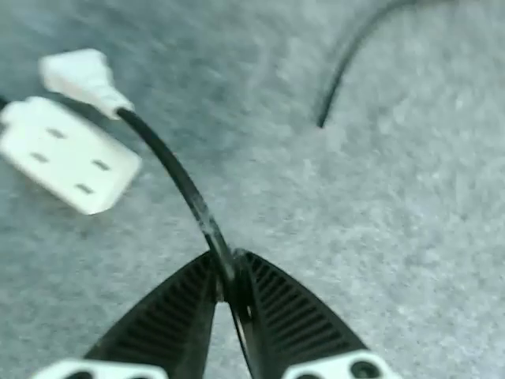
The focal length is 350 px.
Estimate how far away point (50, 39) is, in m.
0.156
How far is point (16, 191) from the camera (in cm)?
16.0
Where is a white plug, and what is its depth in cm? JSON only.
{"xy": [72, 158], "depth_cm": 14.4}
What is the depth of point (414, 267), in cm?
17.7
